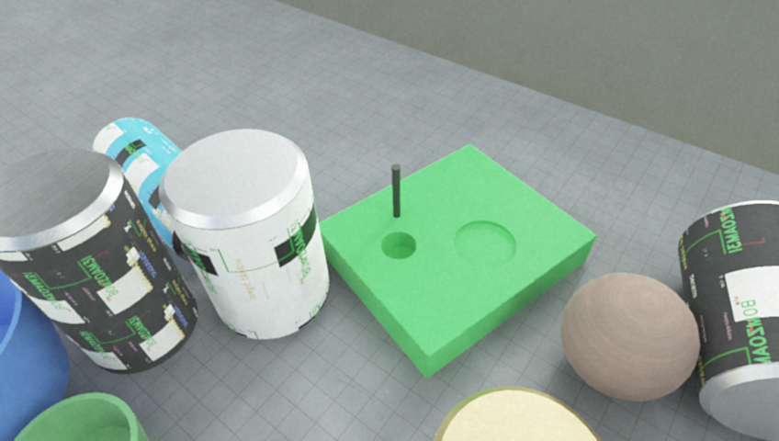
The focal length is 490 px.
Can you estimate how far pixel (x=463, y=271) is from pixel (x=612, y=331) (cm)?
9

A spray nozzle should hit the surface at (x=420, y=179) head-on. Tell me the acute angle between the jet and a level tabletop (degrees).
90

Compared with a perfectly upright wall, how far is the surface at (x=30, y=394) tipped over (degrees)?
7

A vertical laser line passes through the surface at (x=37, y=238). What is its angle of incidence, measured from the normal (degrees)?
44

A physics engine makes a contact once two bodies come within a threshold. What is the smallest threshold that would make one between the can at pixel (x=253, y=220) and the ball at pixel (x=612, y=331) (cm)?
14

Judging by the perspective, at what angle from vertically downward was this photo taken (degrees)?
43

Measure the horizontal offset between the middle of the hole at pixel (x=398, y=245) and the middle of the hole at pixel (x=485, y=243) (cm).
6

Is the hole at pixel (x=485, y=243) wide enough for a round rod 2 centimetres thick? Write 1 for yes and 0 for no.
1

